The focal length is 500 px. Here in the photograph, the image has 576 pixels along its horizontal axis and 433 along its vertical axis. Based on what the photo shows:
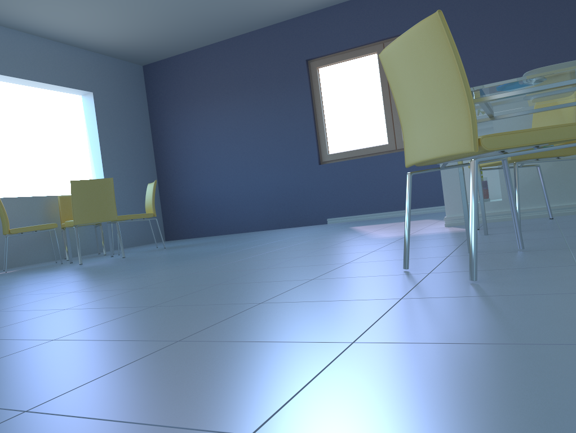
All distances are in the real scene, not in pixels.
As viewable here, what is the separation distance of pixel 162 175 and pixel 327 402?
6730 millimetres

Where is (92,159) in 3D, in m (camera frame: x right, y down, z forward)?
(-2.46, -0.72, 6.29)

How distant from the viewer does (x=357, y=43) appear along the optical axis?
5.67m

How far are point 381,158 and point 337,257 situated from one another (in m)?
3.60

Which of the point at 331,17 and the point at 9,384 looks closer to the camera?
the point at 9,384

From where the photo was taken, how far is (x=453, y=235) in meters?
2.61

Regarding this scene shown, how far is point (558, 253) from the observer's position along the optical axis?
1.58m

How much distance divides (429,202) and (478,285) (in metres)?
4.36

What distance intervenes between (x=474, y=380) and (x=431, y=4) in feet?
17.7

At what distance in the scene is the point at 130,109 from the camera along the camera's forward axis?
676cm

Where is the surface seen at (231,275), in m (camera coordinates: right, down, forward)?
(-0.24, 0.25, 2.07)

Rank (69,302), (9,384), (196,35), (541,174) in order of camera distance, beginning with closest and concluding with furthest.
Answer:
1. (9,384)
2. (69,302)
3. (541,174)
4. (196,35)

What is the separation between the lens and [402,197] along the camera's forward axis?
557 cm

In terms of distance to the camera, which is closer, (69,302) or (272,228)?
(69,302)

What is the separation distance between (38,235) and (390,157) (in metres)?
3.92

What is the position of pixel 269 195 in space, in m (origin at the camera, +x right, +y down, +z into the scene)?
(-0.23, -0.27, 6.31)

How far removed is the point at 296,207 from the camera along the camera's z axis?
6.16m

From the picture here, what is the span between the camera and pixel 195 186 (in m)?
6.81

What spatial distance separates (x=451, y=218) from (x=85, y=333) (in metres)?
2.53

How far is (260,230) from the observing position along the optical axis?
21.0ft

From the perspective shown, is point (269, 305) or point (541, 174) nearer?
point (269, 305)

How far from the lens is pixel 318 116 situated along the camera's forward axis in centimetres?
599

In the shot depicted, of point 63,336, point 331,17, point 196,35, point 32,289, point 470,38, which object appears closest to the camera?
point 63,336
